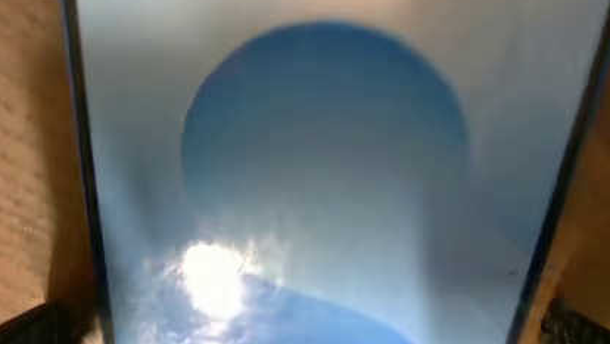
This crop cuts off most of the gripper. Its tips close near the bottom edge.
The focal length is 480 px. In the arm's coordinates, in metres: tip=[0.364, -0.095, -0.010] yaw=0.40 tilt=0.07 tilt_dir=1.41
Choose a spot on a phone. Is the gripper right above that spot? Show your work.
Phone: pixel (339, 49)
Spot straight below the gripper: (303, 332)
Gap right in the image ≈ 0.005 m
Gap up in the image ≈ 0.056 m
Image right, in the arm's axes = (cos(yaw), sin(yaw)) = (cos(0.40), sin(0.40)) = (0.921, 0.389)
Image up, in the arm's axes = (-sin(yaw), cos(yaw)) = (-0.389, 0.921)
Move = gap right * image right + gap up * image up = 0.005 * (0.921, 0.389) + 0.056 * (-0.389, 0.921) = (-0.017, 0.054) m
New position = tip + move = (0.364, -0.095) + (-0.017, 0.054) = (0.347, -0.041) m
Distance to move = sqrt((-0.017)^2 + 0.054^2) = 0.057 m
Lined up (within 0.02 m)? 0.057 >= 0.02, so no
